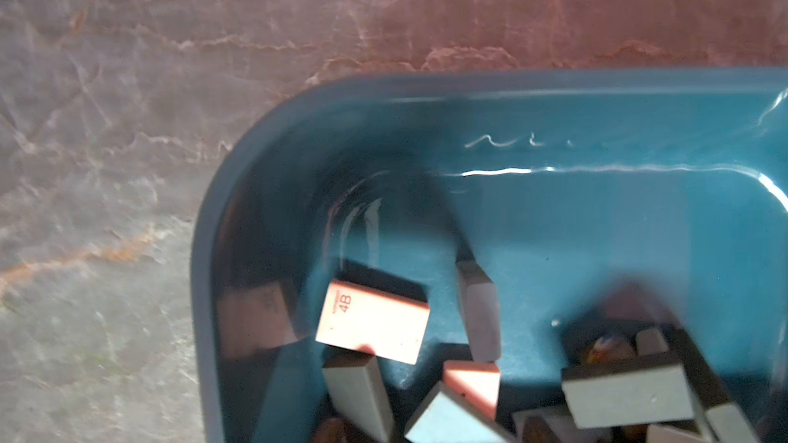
To slide the teal storage box at <713, 188> away from the centre of the photo, which side of it should you push on, right or left?
left

Moving from the grey eraser at <635, 391> to the white eraser at <467, 441>, does the horizontal pixel coordinate increase?
no

Which direction should the white eraser at <467, 441> be nudged, right or left, to bring it sideways toward the grey eraser at <635, 391> in the picture?
right

